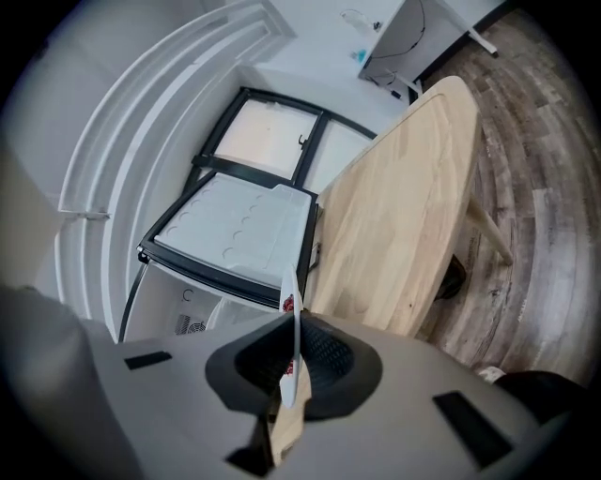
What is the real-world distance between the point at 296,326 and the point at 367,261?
0.142 metres

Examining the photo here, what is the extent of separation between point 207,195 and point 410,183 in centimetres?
52.8

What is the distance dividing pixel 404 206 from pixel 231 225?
0.401 meters

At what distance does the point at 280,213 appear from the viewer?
1.500ft

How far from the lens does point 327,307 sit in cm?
26.1

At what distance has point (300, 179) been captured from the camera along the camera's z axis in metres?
1.074

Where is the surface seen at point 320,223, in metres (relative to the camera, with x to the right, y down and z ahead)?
(0.079, -0.073, 0.526)

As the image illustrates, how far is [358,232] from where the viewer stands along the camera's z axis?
0.246 m

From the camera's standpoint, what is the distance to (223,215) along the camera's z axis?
392 mm

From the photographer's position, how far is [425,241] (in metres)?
0.107

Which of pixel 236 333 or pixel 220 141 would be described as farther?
pixel 220 141

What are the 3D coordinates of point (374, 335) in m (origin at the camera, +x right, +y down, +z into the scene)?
(0.042, 0.052, 0.067)

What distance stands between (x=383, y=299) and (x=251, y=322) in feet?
0.443

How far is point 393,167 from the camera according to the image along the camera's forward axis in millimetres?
185

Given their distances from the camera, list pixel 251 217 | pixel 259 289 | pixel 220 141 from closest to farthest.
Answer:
1. pixel 259 289
2. pixel 251 217
3. pixel 220 141

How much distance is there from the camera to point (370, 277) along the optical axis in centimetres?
17.2

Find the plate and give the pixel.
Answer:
(289, 390)

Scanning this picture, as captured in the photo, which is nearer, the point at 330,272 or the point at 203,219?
the point at 330,272
